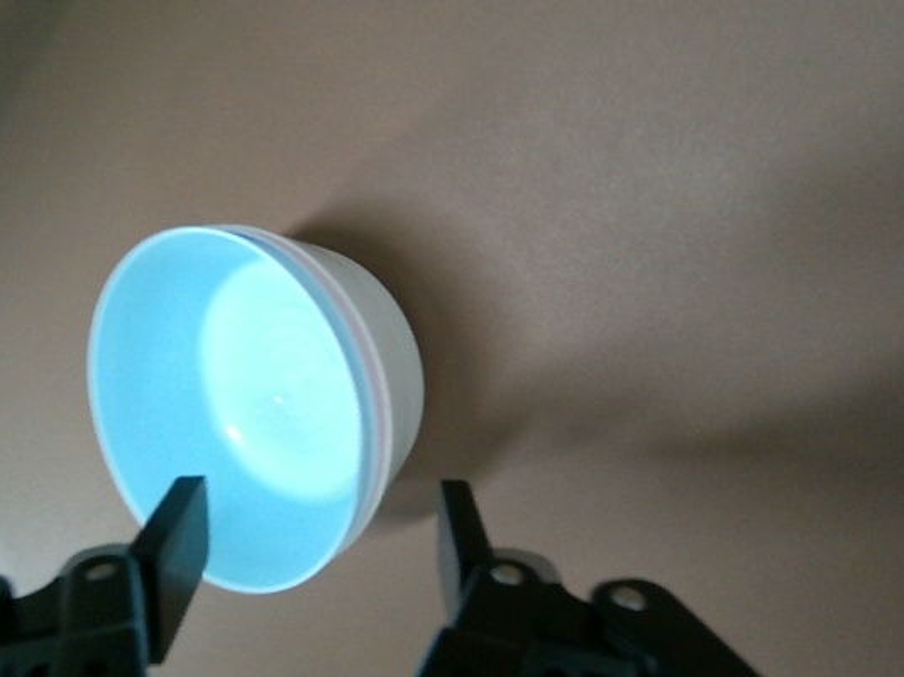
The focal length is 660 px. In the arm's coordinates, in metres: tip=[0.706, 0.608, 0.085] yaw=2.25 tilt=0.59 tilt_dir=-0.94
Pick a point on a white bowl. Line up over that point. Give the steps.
White bowl: pixel (391, 371)
Where the gripper would land: (472, 418)
Offset right in the image ≈ -0.012 m
Offset up in the image ≈ 0.023 m
Image right, in the arm's axes = (cos(yaw), sin(yaw)) = (cos(2.25), sin(2.25)) = (-0.628, 0.778)
Image up, in the arm's axes = (-sin(yaw), cos(yaw)) = (-0.778, -0.628)
Move = offset right × image right + offset up × image up = -0.012 × (-0.628, 0.778) + 0.023 × (-0.778, -0.628) = (-0.010, -0.024) m
Goal = tip + move = (0.706, 0.608) + (-0.010, -0.024) = (0.696, 0.584) m
Length of the move = √((-0.010)² + (-0.024)²) = 0.026 m
Lined up to begin with (within 0.02 m)? 0.026 ≥ 0.02, so no
